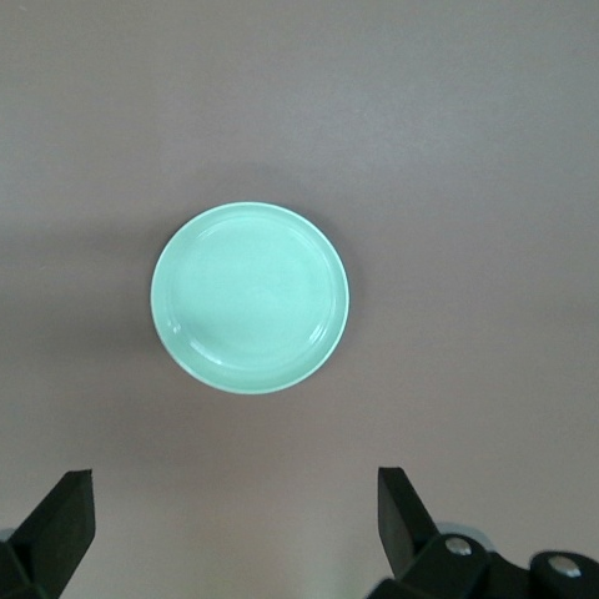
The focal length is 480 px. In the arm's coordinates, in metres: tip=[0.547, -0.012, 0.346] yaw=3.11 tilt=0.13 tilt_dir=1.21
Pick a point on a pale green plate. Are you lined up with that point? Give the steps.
Pale green plate: pixel (248, 287)
Where the gripper would land: (267, 279)
Offset right in the picture ≈ -0.020 m
Offset up in the picture ≈ -0.009 m
Picture right, in the arm's axes = (cos(yaw), sin(yaw)) = (cos(3.11), sin(3.11)) = (-1.000, 0.032)
Picture up, in the arm's axes = (-sin(yaw), cos(yaw)) = (-0.032, -1.000)
Move = offset right * picture right + offset up * picture up = -0.020 * (-1.000, 0.032) + (-0.009) * (-0.032, -1.000) = (0.020, 0.008) m
Target = tip + move = (0.547, -0.012) + (0.020, 0.008) = (0.567, -0.004) m
Distance to move = sqrt(0.020^2 + 0.008^2) = 0.022 m
Lined up (within 0.02 m)? 0.022 >= 0.02, so no
